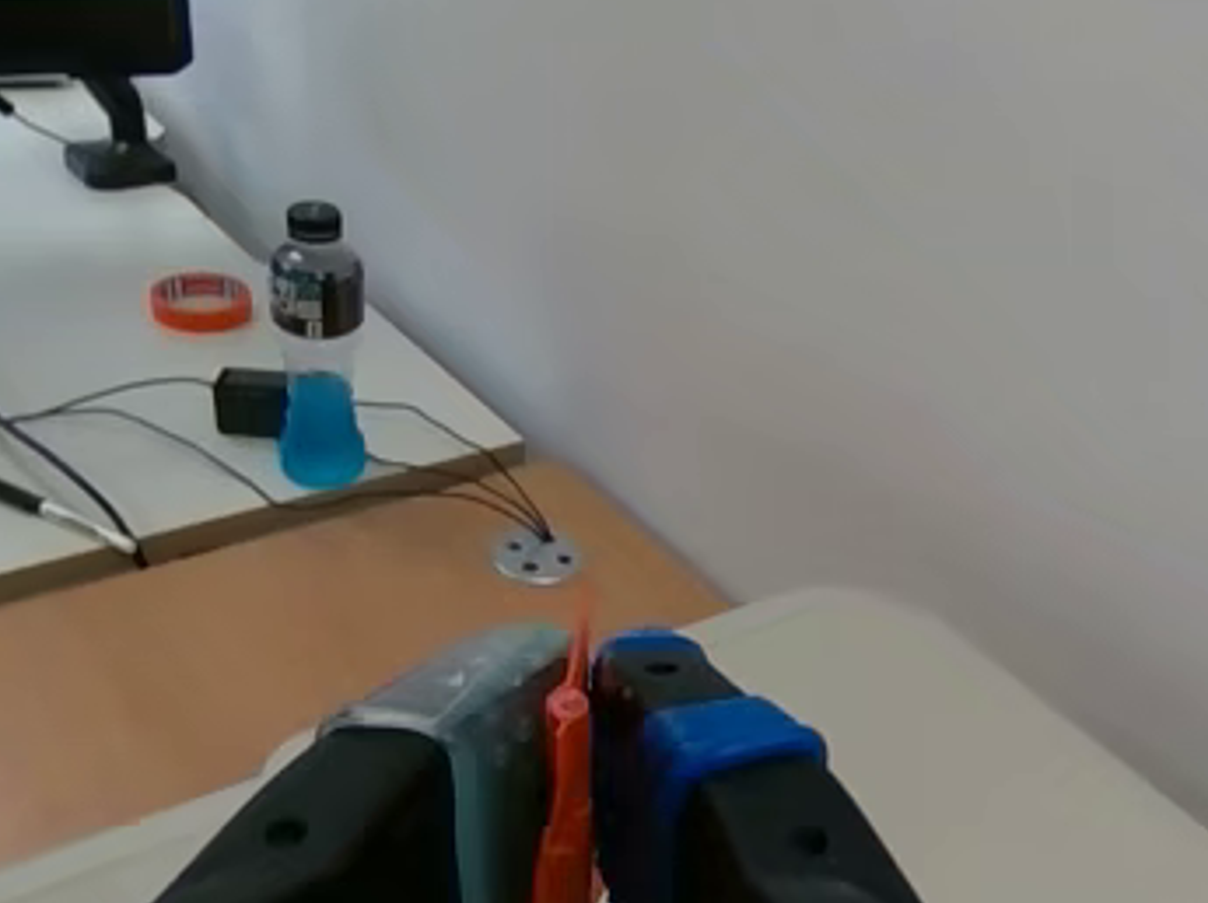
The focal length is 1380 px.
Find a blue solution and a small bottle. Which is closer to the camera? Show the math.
Blue solution: pixel (323, 449), depth ≈ 112.9 cm
Small bottle: pixel (316, 271), depth ≈ 101.5 cm
Depths: 101.5 < 112.9
Closer: small bottle
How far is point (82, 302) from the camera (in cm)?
131.8
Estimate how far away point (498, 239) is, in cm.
121.1
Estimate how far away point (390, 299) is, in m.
1.406
